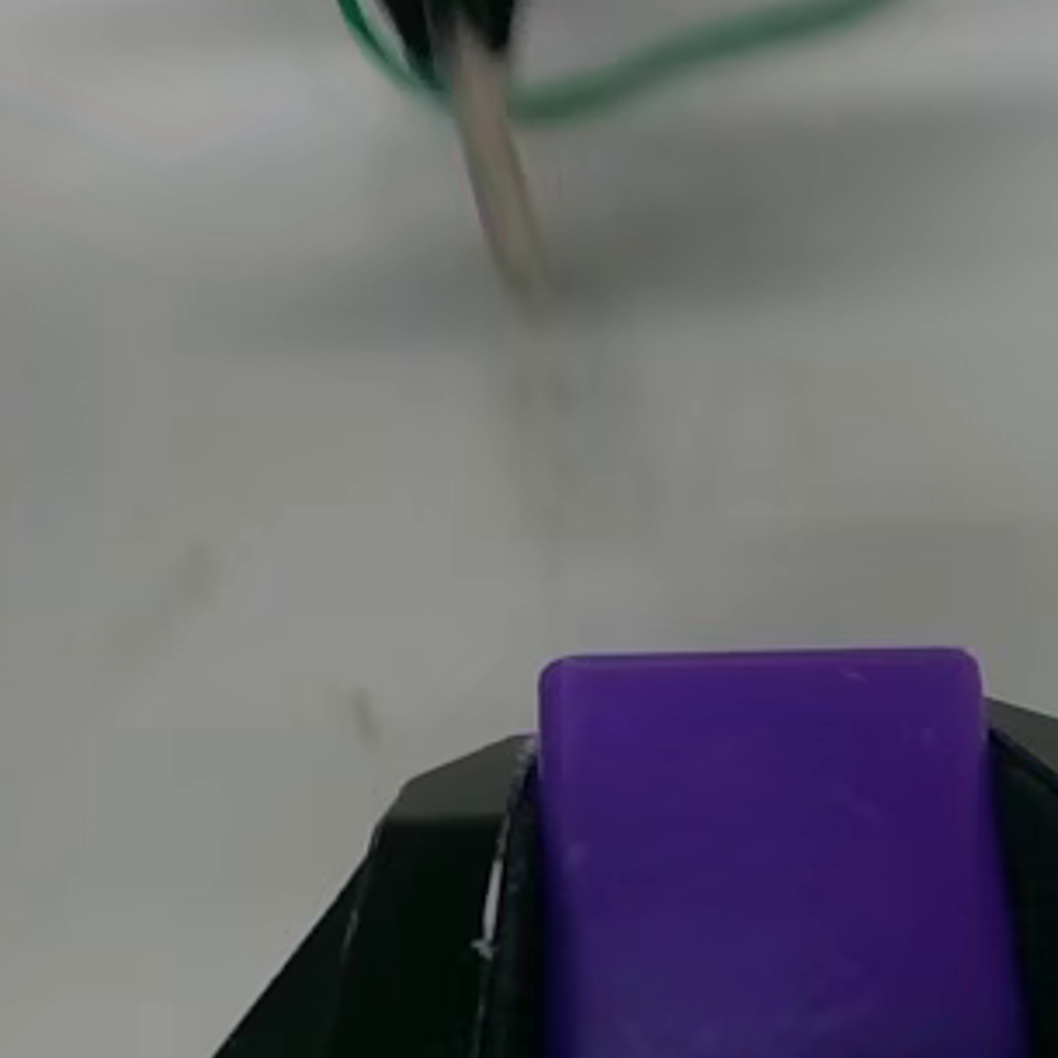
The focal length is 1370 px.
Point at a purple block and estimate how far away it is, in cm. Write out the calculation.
Pixel: (782, 903)
Opposite edges: (551, 927), (1008, 909)
Apparent size = sqrt((1008 - 551)^2 + (927 - 909)^2) = 457 px
Physical size ≈ 2.6 cm
Depth = focal length * physical size / apparent size = 1370 * 2.6 / 457 = 7.8 cm
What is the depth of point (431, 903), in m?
0.07
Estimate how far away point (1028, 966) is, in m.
0.08
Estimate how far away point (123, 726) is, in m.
0.14
